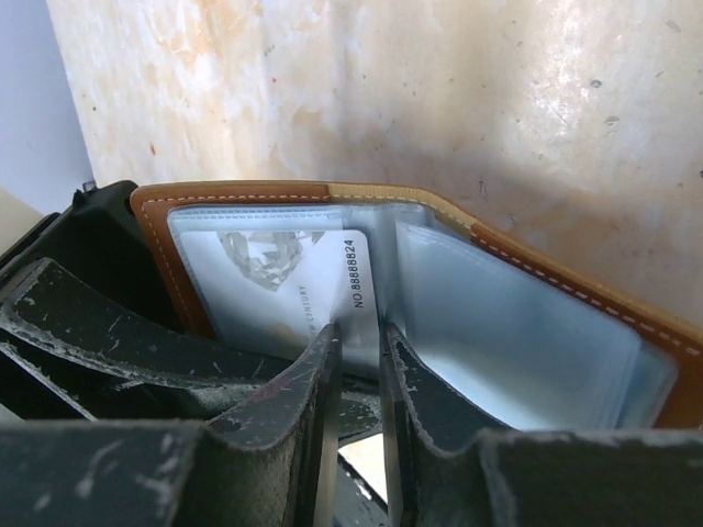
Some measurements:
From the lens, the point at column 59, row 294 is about 127 mm away.
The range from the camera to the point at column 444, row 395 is 88 mm.
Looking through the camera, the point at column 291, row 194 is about 125 mm away.
